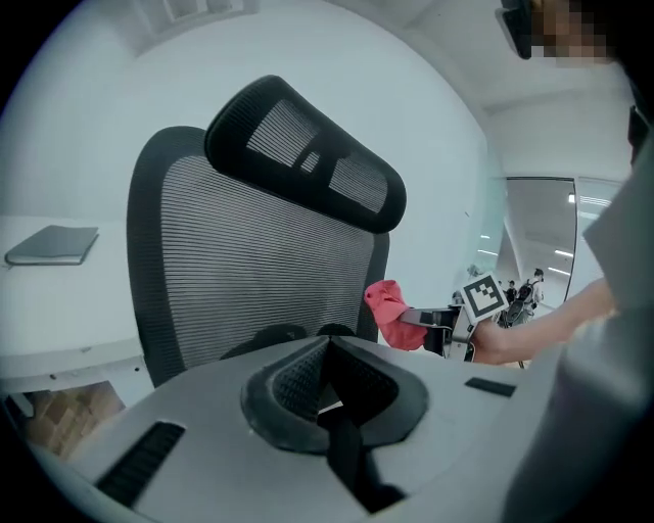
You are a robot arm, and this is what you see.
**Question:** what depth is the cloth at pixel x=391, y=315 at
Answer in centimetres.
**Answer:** Around 27.6 centimetres.

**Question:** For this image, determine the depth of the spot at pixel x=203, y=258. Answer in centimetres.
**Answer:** 16.3 centimetres.

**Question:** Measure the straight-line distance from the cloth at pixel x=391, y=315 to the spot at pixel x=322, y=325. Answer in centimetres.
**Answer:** It's about 13.5 centimetres.

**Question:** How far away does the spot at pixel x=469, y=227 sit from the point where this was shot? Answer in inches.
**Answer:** 38.7 inches or so.

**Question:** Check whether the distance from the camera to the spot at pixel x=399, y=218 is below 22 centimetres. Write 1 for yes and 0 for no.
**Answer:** 0

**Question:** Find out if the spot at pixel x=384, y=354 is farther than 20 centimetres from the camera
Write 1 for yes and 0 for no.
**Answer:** 0

